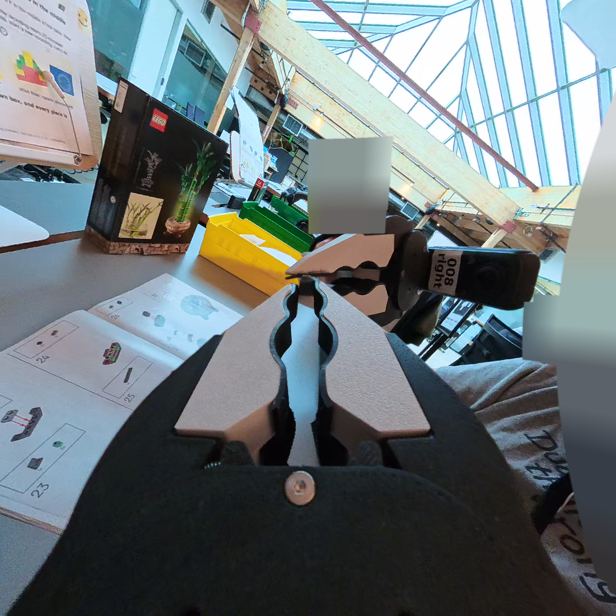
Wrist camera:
[request] What's the depth to the yellow tray at <240, 246> (millimetres)?
[reply] 639 millimetres
[request] What's the camera's distance to the open instruction booklet at <100, 366> (millimetres)?
[reply] 285 millimetres
[request] Give the depth of the black lego box at <150, 173> relative to the camera. [millimetres]
[reply] 432 millimetres
